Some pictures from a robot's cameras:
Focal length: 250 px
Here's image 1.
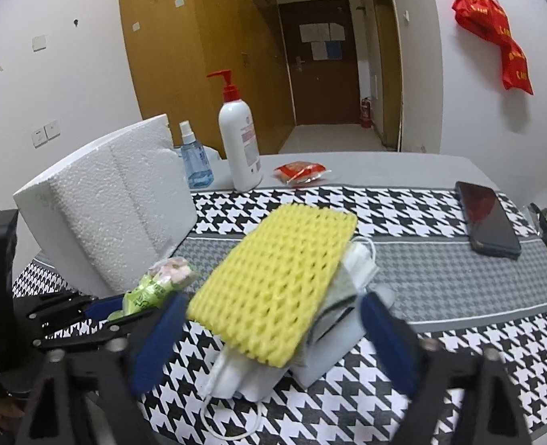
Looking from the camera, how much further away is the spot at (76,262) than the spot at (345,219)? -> 31 millimeters.
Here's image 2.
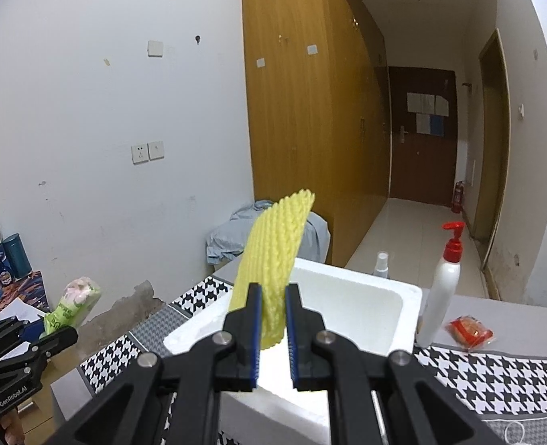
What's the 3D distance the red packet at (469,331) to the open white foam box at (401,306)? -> 242 millimeters.
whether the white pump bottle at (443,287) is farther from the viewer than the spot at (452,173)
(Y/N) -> N.
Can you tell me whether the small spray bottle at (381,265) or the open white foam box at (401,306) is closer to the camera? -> The open white foam box.
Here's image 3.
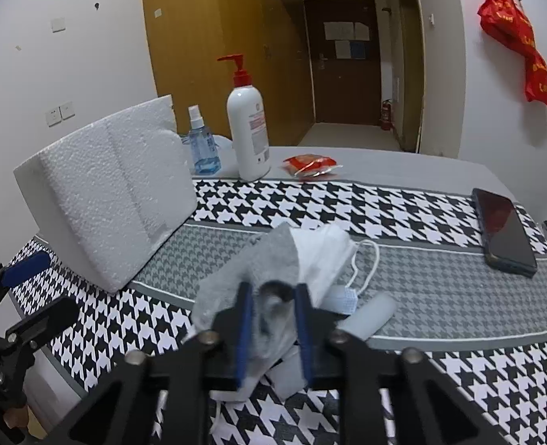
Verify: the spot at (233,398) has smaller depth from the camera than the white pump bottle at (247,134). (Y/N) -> Y.
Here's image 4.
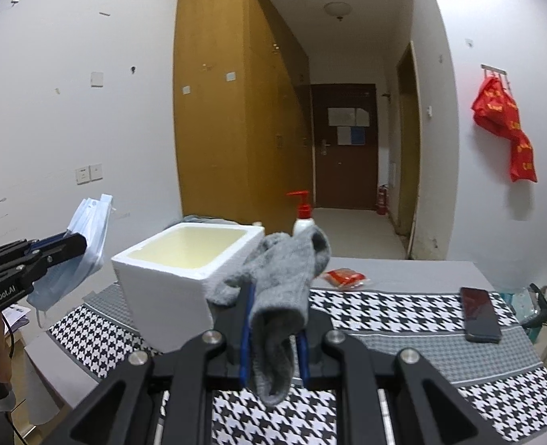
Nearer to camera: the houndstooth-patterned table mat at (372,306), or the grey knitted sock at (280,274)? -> The grey knitted sock.
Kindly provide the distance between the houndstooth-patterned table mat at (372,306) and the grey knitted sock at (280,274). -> 401 millimeters.
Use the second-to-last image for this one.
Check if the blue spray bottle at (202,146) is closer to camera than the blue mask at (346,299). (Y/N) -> N.
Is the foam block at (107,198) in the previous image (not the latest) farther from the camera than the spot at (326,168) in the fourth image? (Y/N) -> N.
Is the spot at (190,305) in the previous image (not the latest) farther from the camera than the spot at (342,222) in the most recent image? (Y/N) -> N.
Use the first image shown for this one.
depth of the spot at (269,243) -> 157 millimeters.
